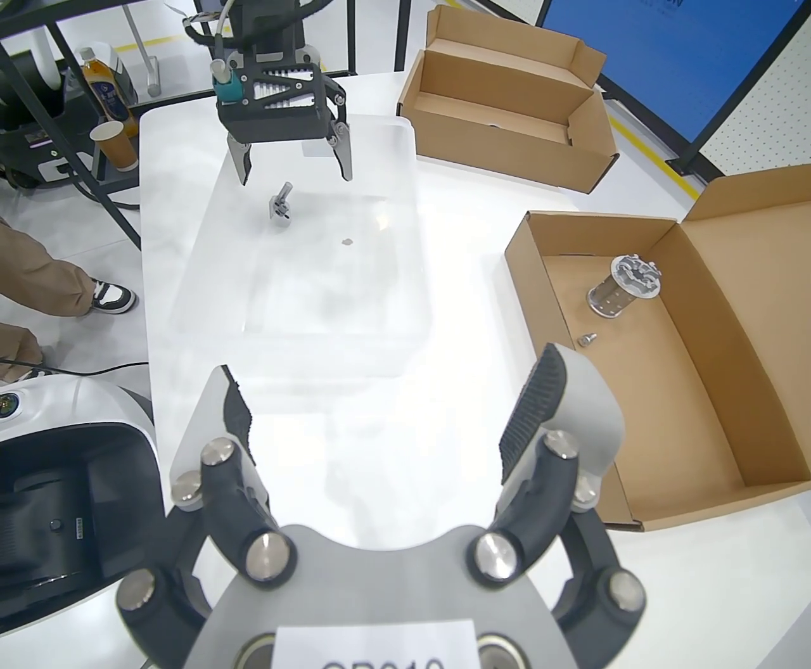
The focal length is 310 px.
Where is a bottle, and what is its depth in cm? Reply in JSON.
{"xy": [105, 88], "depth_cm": 67.4}
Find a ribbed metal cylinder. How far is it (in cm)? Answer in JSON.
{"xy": [625, 286], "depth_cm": 31.7}
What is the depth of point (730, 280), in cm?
31.2
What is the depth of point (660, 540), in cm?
26.2
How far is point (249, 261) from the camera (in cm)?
35.4
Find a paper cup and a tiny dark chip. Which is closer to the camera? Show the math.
Paper cup: pixel (118, 145), depth ≈ 67.2 cm
Tiny dark chip: pixel (346, 242), depth ≈ 38.2 cm
Compare the depths: 38.2 < 67.2
Closer: tiny dark chip
